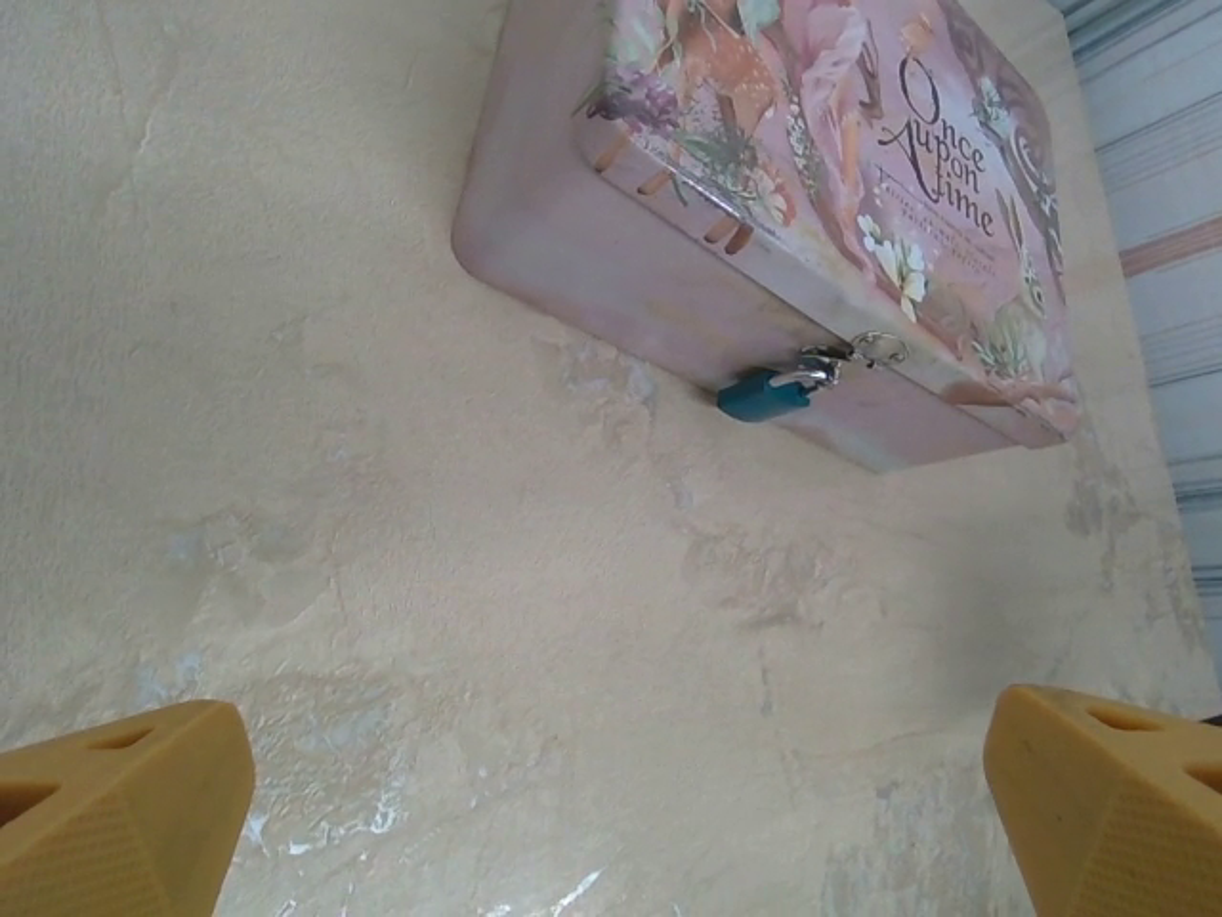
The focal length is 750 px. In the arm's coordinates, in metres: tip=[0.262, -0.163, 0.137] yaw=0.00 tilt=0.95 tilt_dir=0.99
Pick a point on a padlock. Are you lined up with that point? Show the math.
Padlock: at (770, 396)
Going straight down, the gripper lands at: (311, 699)
Offset right in the image ≈ 0.138 m
Offset up in the image ≈ 0.104 m
Image right, in the arm's axes = (cos(yaw), sin(yaw)) = (cos(0.00), sin(0.00)) = (1.000, 0.000)
Image up, in the arm's axes = (-sin(yaw), cos(yaw)) = (0.000, 1.000)
Move = offset right × image right + offset up × image up = 0.138 × (1.000, 0.000) + 0.104 × (0.000, 1.000) = (0.138, 0.104) m
Target = tip + move = (0.262, -0.163) + (0.138, 0.104) = (0.400, -0.059) m
Distance to move = √(0.138² + 0.104²) = 0.173 m
Lined up (within 0.02 m)? 0.173 ≥ 0.02, so no
